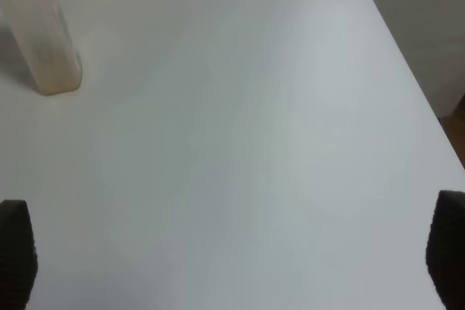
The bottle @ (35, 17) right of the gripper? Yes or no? no
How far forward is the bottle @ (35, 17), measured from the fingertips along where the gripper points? around 30.5 centimetres
